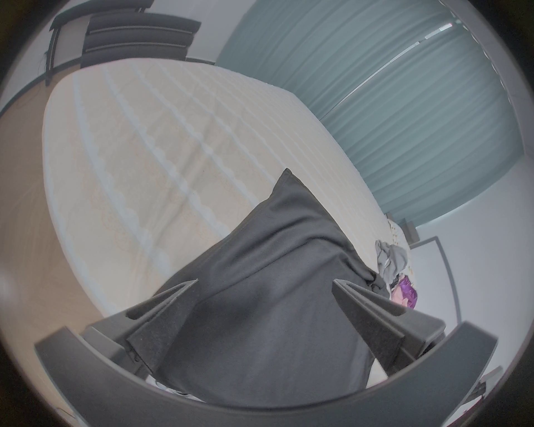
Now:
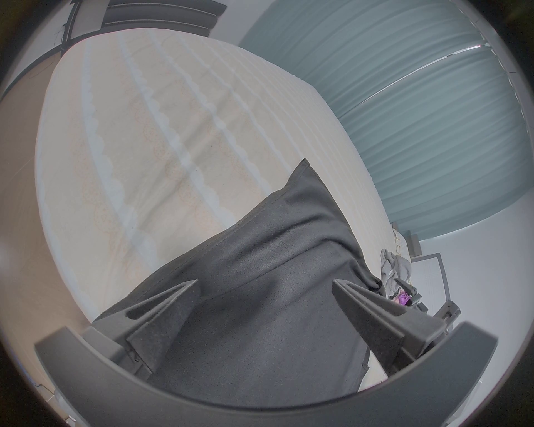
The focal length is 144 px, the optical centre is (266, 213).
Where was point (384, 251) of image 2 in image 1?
[378, 242]
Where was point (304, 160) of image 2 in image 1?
[287, 169]
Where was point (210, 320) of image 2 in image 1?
[217, 312]
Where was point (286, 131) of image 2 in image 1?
[268, 145]
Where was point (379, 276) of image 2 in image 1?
[374, 267]
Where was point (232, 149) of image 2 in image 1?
[220, 171]
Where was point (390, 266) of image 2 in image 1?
[386, 255]
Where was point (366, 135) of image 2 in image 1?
[349, 132]
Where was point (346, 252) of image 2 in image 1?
[336, 247]
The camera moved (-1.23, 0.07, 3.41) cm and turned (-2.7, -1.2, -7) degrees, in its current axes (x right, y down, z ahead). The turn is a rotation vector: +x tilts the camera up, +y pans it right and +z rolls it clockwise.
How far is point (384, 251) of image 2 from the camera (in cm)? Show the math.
In image 1: (378, 242)
Lens distortion: too large to triangulate
Depth ~ 53.3 cm
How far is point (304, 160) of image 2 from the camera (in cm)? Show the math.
In image 1: (287, 169)
Lens distortion: small
With the camera's turn undone = (287, 169) rotated by (2.7, 1.2, 7) degrees = (296, 164)
Parallax in x = 296 - 304 = -8 px, too small to triangulate
Depth ~ 27.8 cm
